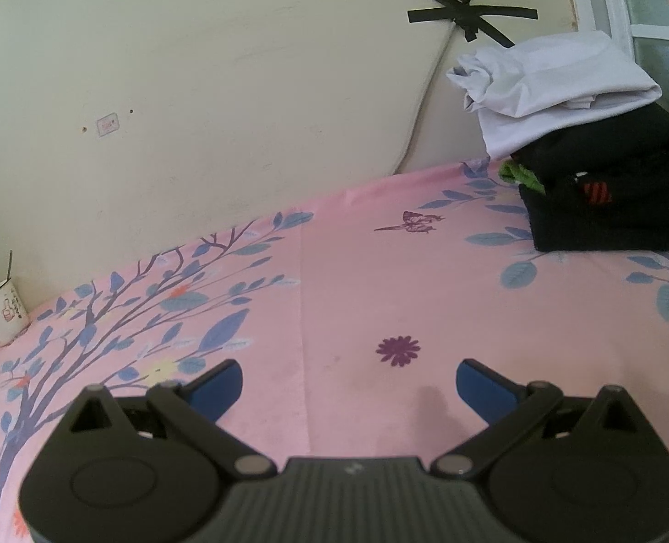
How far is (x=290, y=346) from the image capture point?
225 millimetres

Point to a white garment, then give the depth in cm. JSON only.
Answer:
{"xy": [546, 88], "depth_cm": 22.7}

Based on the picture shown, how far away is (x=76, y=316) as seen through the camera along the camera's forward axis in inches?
14.31

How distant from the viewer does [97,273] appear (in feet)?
1.47

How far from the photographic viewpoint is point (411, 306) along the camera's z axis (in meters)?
0.23

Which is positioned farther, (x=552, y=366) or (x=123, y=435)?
(x=552, y=366)

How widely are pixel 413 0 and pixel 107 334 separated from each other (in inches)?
21.22

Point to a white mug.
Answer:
[4, 312]

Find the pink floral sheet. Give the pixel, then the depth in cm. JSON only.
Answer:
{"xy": [354, 285], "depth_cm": 27.5}

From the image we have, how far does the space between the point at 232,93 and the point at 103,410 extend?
395 mm

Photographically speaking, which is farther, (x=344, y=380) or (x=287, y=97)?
(x=287, y=97)

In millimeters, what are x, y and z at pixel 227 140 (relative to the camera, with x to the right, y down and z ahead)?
(-136, -166, 394)

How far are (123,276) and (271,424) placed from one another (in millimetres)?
387

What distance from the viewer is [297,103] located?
15.13 inches

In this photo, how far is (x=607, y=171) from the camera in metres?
0.20

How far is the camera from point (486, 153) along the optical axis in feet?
1.44

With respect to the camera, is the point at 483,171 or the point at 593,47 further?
the point at 483,171

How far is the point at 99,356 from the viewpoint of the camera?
268mm

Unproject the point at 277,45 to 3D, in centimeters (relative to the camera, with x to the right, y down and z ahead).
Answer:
(-7.3, -27.5, 34.3)

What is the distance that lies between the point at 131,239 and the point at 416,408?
45.3 centimetres
